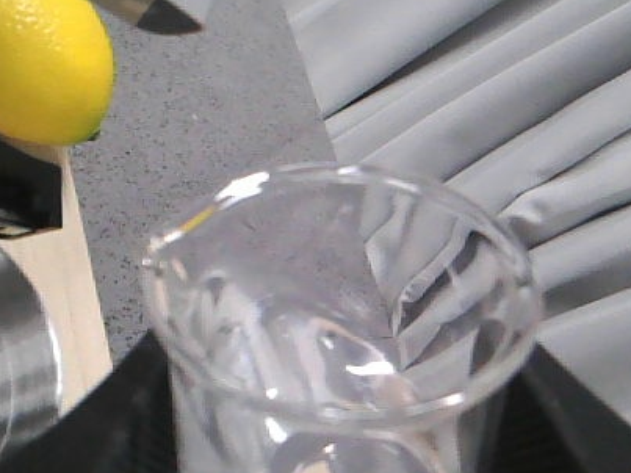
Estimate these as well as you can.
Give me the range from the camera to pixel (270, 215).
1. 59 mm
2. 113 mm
2
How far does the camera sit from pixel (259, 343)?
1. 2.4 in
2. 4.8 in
2
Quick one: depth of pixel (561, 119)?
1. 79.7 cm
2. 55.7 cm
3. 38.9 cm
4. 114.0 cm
2
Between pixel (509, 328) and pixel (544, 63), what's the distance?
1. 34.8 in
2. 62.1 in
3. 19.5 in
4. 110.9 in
3
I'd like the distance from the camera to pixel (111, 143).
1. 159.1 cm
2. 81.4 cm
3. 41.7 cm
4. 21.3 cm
3
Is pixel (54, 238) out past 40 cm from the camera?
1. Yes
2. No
2
